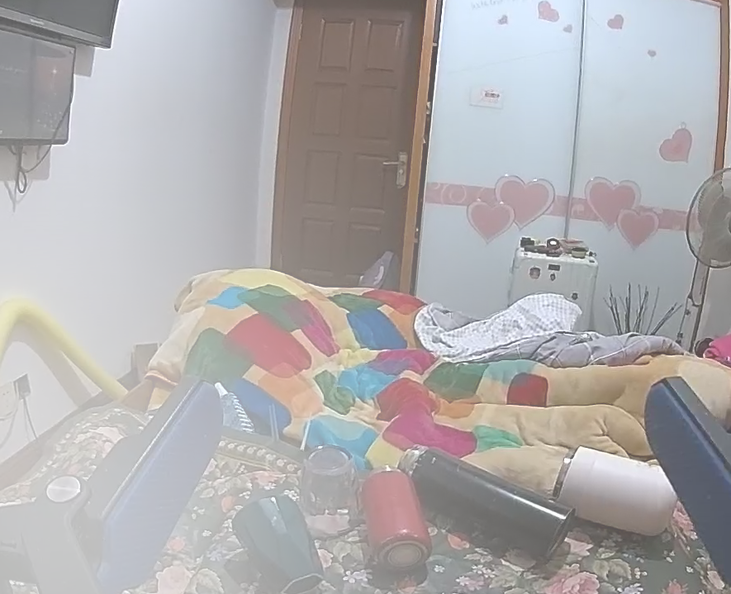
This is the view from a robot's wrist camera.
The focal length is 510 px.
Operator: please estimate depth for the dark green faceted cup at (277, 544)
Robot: 42.7 cm.
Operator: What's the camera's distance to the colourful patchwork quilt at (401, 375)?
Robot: I'd say 105.4 cm.
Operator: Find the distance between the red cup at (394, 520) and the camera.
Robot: Looks like 46.8 cm.
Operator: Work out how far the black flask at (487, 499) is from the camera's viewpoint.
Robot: It's 50.0 cm away.
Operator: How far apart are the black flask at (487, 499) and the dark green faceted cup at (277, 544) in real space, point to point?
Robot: The distance is about 22.2 cm.
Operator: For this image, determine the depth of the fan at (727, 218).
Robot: Roughly 161.2 cm from the viewpoint.
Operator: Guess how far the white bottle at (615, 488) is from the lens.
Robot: It's roughly 47.7 cm from the lens.
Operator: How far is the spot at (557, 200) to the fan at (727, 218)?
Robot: Roughly 82.7 cm in a straight line.
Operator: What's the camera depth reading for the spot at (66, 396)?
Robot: Approximately 149.4 cm.
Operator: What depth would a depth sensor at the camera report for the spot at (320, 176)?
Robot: Somewhere near 302.2 cm.
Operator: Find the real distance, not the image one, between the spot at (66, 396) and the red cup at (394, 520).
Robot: About 147.1 cm.
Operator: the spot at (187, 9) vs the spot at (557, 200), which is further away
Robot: Probably the spot at (557, 200).
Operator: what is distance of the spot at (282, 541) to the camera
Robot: Around 42.9 cm.
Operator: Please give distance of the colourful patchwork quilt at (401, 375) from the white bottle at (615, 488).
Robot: ~61.0 cm
